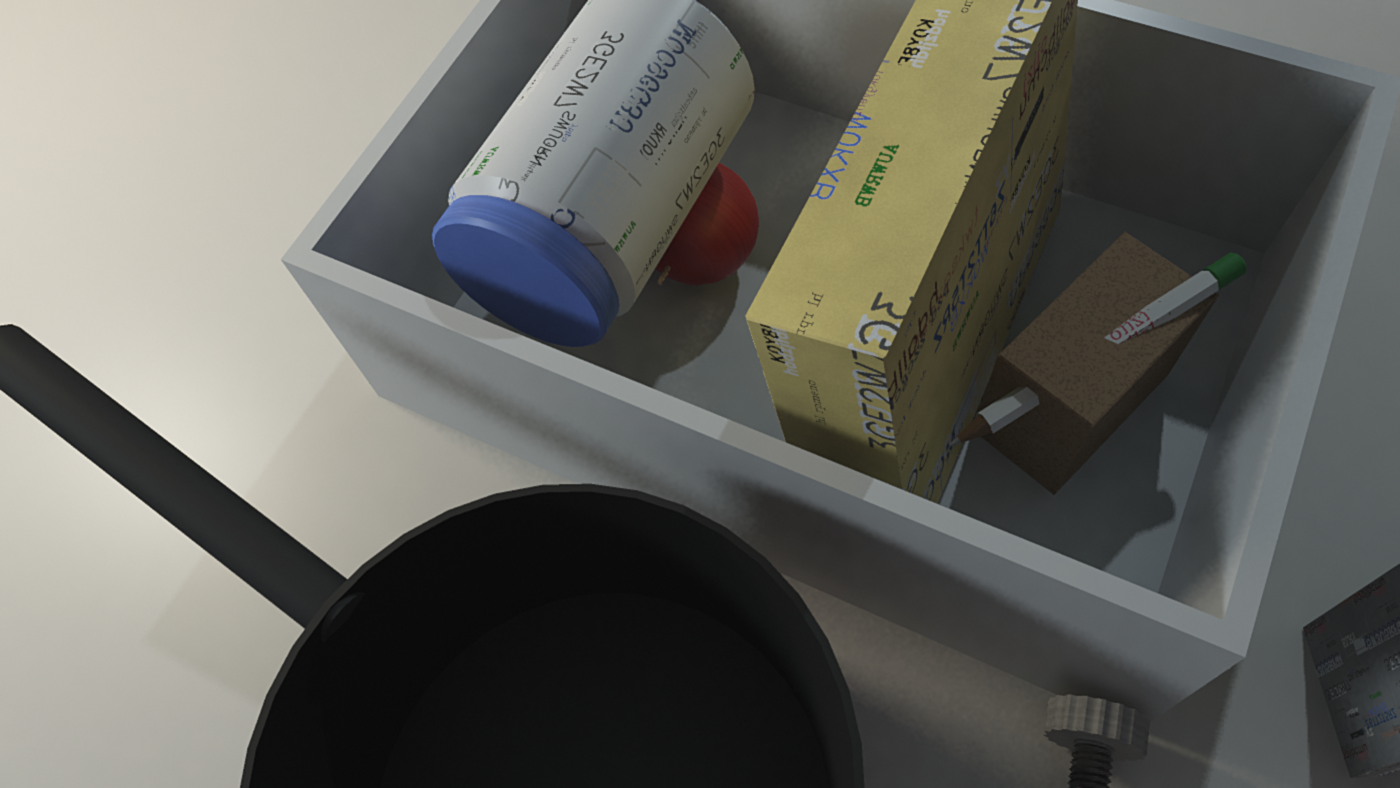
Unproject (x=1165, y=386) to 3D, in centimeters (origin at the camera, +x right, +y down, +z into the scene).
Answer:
(21.9, -0.4, 51.8)

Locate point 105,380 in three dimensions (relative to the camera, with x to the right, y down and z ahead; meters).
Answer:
(-0.306, -0.007, 0.566)

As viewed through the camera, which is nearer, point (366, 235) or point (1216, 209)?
point (366, 235)

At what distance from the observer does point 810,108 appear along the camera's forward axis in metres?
0.61

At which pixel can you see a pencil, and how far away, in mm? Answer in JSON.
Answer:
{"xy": [1120, 334], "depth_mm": 450}

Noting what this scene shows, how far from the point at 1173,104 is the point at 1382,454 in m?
0.18

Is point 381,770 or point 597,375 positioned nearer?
point 597,375

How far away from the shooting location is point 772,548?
0.47 m

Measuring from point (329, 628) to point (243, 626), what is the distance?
0.472ft

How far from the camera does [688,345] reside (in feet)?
1.79

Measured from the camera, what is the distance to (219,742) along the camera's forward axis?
475 millimetres

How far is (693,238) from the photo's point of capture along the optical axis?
20.24 inches

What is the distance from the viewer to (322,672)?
1.285 feet

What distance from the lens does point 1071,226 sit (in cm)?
56.3

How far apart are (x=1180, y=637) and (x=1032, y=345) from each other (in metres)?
0.14

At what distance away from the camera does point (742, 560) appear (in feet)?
1.27

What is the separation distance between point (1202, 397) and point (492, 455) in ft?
1.10
